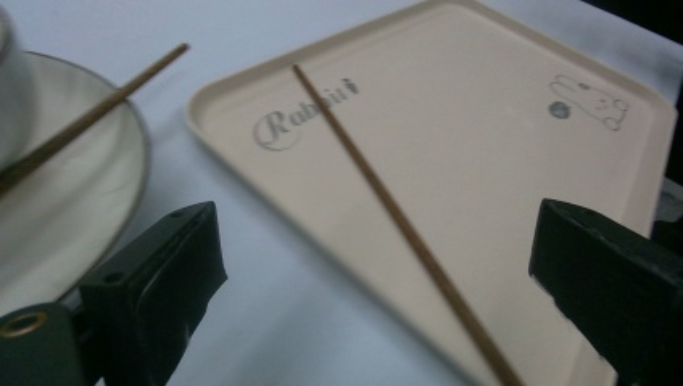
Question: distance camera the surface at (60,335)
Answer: Approximately 5.4 cm.

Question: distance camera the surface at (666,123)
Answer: Approximately 31.4 cm.

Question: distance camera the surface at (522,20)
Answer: Approximately 42.9 cm.

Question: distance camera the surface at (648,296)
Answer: Approximately 6.3 cm.

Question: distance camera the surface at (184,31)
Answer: Approximately 27.9 cm.

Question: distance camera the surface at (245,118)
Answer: Approximately 22.8 cm.

